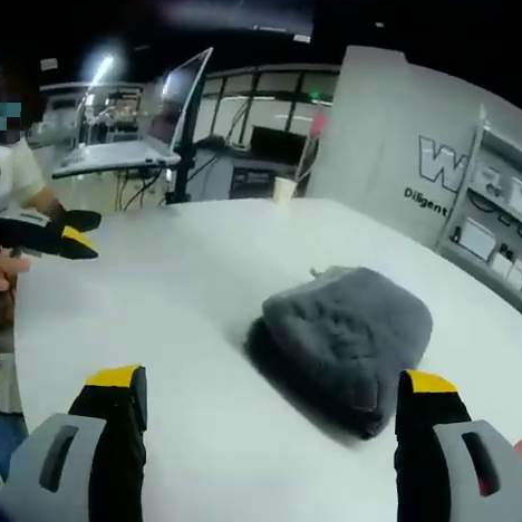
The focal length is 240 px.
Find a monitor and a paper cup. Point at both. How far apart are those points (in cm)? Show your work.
Monitor: pixel (179, 87), depth ≈ 39.2 cm
Paper cup: pixel (286, 186), depth ≈ 73.5 cm
Gap in the image plane ≈ 29.9 cm
Depth gap = 73.5 − 39.2 = 34.3 cm
Total distance = √(gap in the image plane² + depth gap²) = √(29.9² + 34.3²) = 45.5 cm
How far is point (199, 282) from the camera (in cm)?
31.5
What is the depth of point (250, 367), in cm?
21.7
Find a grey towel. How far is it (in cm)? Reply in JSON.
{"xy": [347, 329], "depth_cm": 20.7}
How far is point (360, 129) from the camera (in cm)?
219.5
